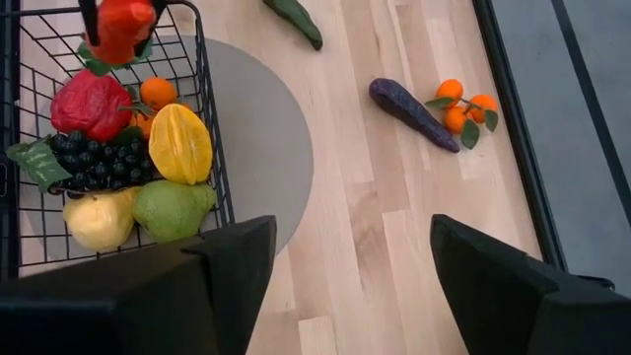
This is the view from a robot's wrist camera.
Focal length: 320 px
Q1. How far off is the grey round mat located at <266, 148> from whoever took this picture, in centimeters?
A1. Approximately 46.1 centimeters.

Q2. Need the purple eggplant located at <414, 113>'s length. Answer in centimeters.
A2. 16.9 centimeters.

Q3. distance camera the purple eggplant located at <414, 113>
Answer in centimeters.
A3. Maybe 47.2 centimeters.

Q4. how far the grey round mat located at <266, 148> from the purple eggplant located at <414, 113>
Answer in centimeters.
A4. It's about 22.4 centimeters.

